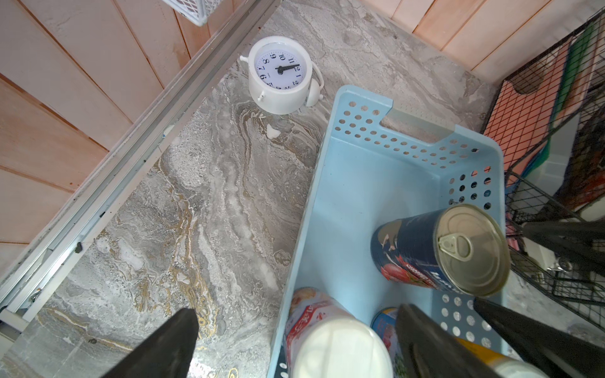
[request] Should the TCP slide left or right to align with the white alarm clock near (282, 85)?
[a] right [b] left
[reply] [b] left
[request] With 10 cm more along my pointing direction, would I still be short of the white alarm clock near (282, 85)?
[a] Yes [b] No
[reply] [a] Yes
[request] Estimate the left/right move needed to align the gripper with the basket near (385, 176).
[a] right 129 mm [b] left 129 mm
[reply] [a] right 129 mm
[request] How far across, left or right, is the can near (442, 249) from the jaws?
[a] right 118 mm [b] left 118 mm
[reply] [a] right 118 mm
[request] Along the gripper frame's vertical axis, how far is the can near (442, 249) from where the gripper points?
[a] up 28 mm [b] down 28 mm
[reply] [b] down 28 mm
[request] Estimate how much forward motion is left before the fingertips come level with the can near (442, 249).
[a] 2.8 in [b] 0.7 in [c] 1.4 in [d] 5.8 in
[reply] [a] 2.8 in
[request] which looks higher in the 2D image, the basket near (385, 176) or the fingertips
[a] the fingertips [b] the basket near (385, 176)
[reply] [b] the basket near (385, 176)
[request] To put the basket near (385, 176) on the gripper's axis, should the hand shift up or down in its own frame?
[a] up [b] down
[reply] [b] down
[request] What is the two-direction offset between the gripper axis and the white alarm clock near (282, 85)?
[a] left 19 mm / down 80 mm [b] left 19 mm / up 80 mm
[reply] [b] left 19 mm / up 80 mm
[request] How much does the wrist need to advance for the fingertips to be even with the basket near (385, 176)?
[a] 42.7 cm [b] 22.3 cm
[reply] [b] 22.3 cm
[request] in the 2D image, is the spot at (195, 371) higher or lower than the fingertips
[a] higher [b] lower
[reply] [b] lower
